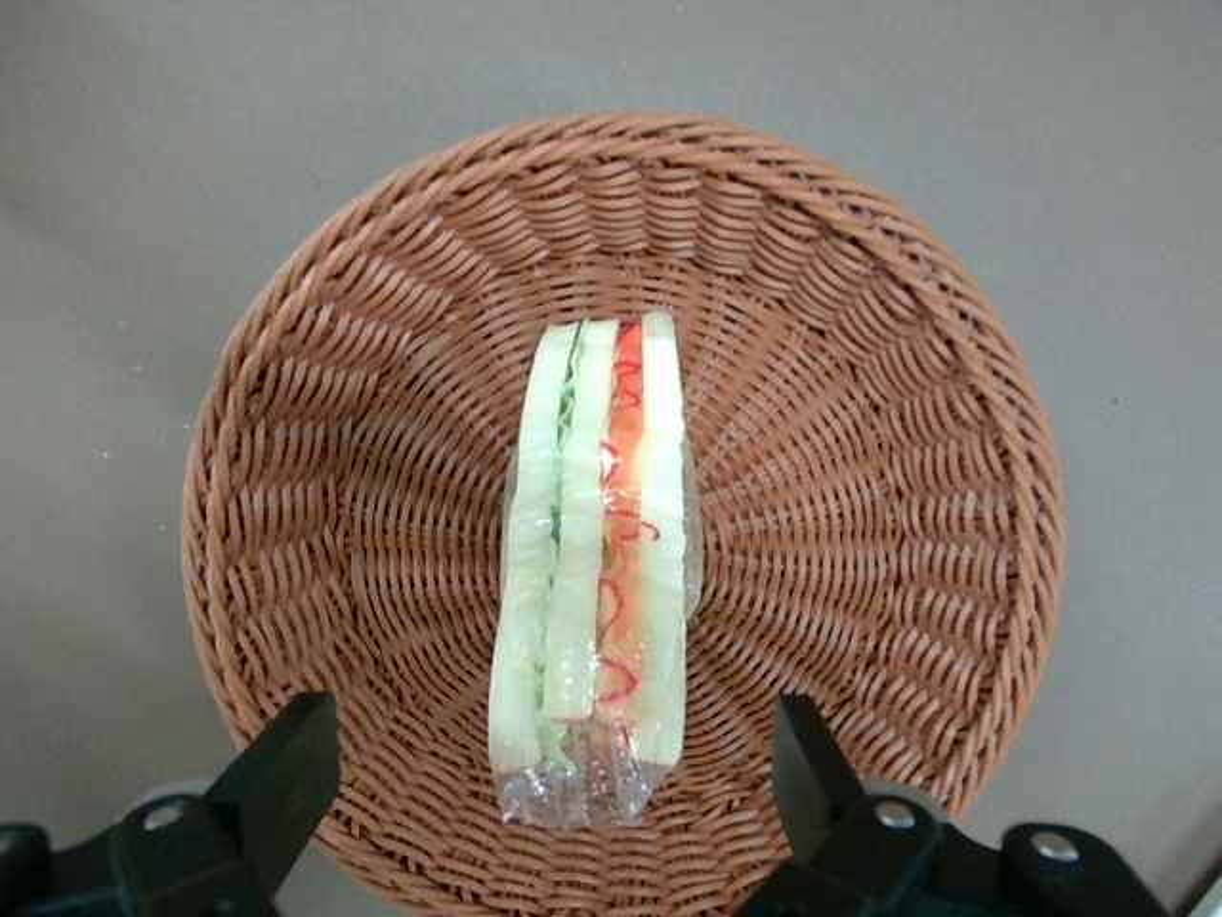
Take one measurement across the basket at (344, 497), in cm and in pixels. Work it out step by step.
True span ≈ 28.7 cm
Edge pixels: (184, 514), (1060, 514)
Span in the image = 1060 - 184 = 876 px
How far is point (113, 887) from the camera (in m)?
0.09
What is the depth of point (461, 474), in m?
0.28
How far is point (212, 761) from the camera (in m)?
0.32
